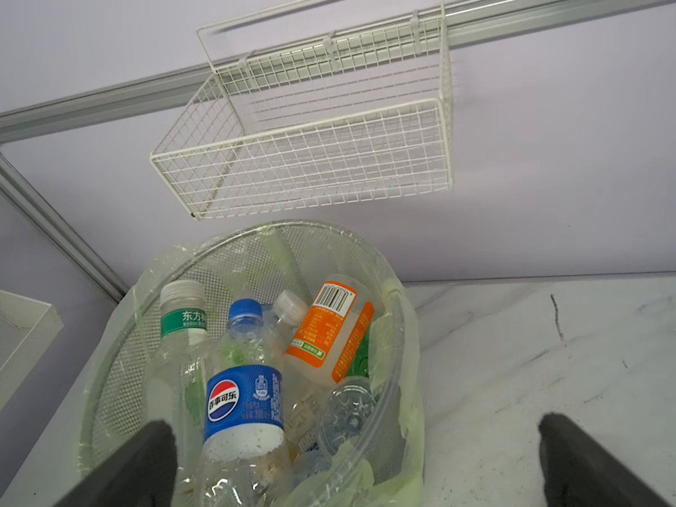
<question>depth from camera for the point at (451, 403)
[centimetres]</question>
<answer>51.6 centimetres</answer>
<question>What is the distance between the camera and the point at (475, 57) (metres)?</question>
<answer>0.391 metres</answer>
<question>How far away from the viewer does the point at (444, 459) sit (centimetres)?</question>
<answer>47.9 centimetres</answer>
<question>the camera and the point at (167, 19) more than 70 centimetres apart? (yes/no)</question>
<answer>No</answer>
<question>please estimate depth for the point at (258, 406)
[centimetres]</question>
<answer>28.2 centimetres</answer>
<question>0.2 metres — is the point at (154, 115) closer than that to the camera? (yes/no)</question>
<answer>No</answer>
